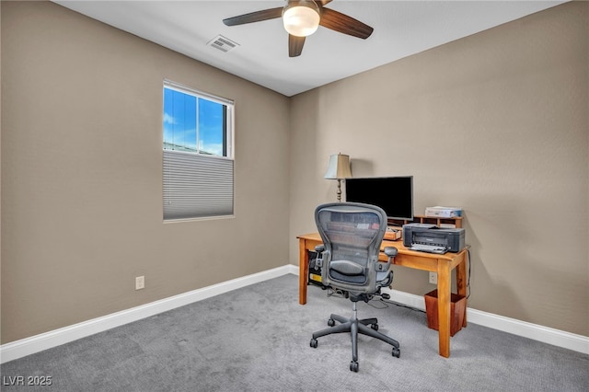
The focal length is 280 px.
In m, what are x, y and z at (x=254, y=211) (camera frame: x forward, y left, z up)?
(3.76, 0.53, -0.20)

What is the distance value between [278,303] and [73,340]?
5.79ft

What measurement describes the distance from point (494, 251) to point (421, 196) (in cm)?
80

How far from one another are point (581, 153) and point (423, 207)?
123 centimetres

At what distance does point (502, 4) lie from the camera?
221cm

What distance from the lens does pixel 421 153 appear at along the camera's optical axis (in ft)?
9.71

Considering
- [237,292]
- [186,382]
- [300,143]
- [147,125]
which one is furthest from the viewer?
[300,143]

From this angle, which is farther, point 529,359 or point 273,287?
point 273,287

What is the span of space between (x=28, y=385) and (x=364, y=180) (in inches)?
118

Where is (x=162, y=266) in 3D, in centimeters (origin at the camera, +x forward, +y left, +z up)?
(285, 132, -71)

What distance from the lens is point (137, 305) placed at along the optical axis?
2.66 metres

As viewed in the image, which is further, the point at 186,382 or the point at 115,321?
the point at 115,321

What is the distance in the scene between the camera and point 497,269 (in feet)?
8.20

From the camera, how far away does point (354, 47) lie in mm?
2820

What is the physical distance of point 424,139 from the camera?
294 cm

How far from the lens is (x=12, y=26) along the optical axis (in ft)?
6.65

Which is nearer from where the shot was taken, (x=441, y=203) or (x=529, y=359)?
(x=529, y=359)

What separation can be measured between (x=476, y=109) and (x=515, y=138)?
0.42 m

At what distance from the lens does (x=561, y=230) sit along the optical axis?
2221mm

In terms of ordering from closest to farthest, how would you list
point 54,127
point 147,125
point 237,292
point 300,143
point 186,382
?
point 186,382 → point 54,127 → point 147,125 → point 237,292 → point 300,143

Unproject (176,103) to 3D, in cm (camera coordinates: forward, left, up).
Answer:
(302, 125, 98)

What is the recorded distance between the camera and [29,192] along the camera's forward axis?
2100mm

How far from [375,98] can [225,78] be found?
178 cm
